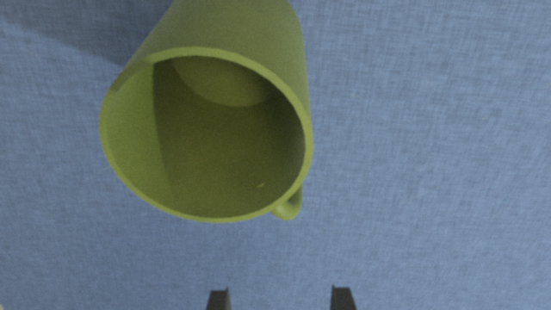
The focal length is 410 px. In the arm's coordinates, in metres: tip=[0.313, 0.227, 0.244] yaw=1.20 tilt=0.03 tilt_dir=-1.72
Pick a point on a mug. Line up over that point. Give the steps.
Mug: at (214, 113)
Spot straight below the gripper: (282, 68)
Offset right in the image: about -0.043 m
Offset up in the image: about -0.024 m
Image right, in the arm's axes = (cos(yaw), sin(yaw)) = (cos(1.20), sin(1.20)) = (0.362, 0.932)
Image up, in the arm's axes = (-sin(yaw), cos(yaw)) = (-0.932, 0.362)
Move = offset right * image right + offset up * image up = -0.043 * (0.362, 0.932) + (-0.024) * (-0.932, 0.362) = (0.007, -0.049) m
Target = tip + move = (0.313, 0.227) + (0.007, -0.049) = (0.320, 0.178) m
Distance to move = sqrt(0.007^2 + (-0.049)^2) = 0.049 m
Lined up before the move (within 0.02 m)? 0.049 >= 0.02, so no
